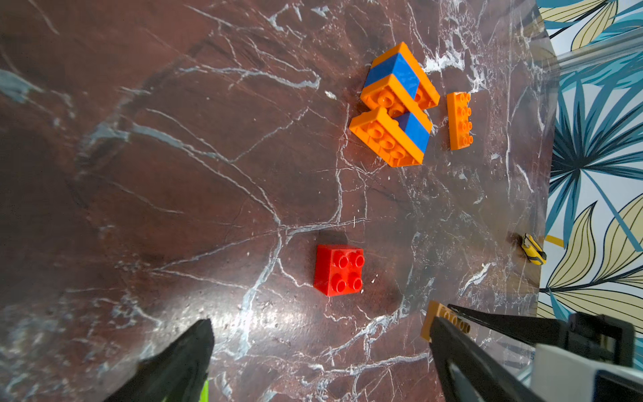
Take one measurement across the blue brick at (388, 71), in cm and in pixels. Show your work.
Actual size ~ 3.9 cm
Opposite edges: (372, 67), (418, 79)
Size in pixels = sqrt((418 - 372)**2 + (79 - 67)**2) = 48 px
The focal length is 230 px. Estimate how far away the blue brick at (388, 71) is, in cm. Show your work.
Depth = focal length * actual size / size in pixels = 230 * 3.9 / 48 = 18.7 cm
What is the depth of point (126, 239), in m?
0.111
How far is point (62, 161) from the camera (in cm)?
9.8
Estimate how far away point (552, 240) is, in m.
0.579
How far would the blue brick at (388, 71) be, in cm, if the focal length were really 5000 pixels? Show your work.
Depth = focal length * actual size / size in pixels = 5000 * 3.9 / 48 = 406.2 cm
